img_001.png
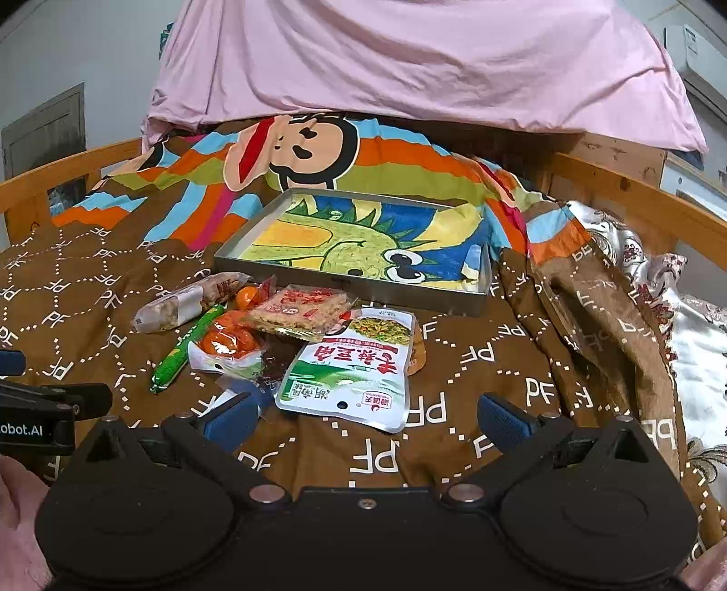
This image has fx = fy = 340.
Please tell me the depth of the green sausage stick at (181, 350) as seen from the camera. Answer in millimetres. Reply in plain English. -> 281 millimetres, roughly.
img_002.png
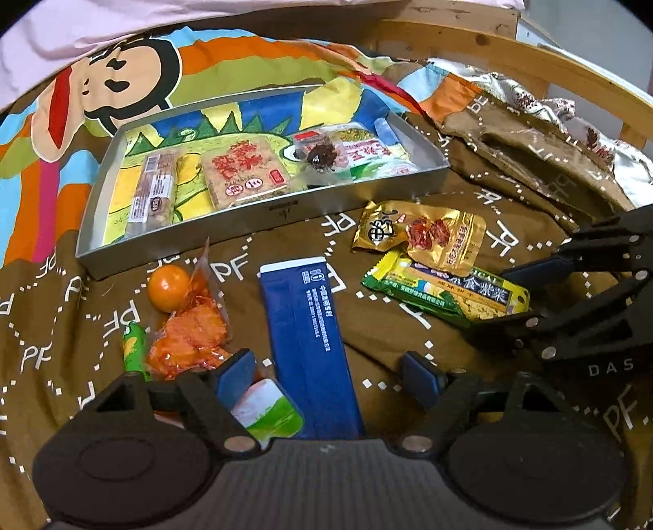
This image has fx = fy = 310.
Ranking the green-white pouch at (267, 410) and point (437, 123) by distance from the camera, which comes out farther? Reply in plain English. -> Farther: point (437, 123)
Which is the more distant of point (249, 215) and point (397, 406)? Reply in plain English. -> Looks like point (249, 215).
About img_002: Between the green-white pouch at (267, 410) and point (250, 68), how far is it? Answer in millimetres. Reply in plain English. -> Looks like 502 millimetres.
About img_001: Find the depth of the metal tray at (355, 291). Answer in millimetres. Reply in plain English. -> 399 millimetres or so.
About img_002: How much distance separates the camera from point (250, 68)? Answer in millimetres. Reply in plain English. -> Point (250, 68) sits about 396 millimetres away.
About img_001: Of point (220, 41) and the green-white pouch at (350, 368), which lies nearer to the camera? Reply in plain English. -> The green-white pouch at (350, 368) is closer.
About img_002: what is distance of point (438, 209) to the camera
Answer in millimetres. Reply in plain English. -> I'd say 230 millimetres.
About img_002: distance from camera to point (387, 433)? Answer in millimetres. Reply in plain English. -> 136 millimetres from the camera.
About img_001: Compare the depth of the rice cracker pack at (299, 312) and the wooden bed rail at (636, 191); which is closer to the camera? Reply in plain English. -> Looks like the rice cracker pack.
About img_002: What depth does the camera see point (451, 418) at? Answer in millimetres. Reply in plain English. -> Its depth is about 68 millimetres.
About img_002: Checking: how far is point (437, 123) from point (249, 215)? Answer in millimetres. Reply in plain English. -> It's about 307 millimetres.
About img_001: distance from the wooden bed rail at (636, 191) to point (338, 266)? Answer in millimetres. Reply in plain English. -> I'd say 503 millimetres.
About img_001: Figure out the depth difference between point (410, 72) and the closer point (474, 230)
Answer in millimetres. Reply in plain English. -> by 137 millimetres
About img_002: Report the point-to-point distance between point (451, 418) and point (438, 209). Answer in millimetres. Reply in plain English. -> Roughly 196 millimetres in a straight line.
